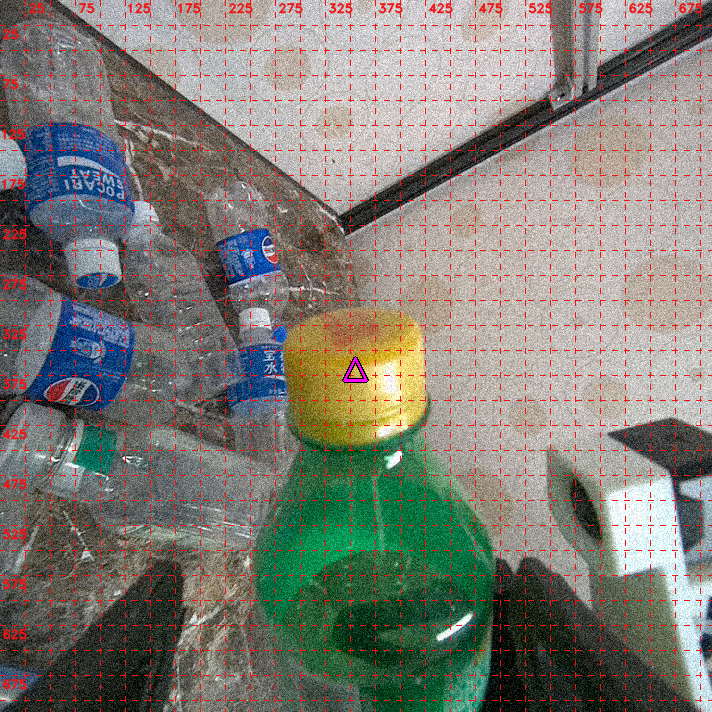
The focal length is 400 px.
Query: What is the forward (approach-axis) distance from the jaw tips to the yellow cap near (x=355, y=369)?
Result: 0.2 inches
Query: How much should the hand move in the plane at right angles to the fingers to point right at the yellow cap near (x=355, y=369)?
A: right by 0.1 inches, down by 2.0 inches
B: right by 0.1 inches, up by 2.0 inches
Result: B
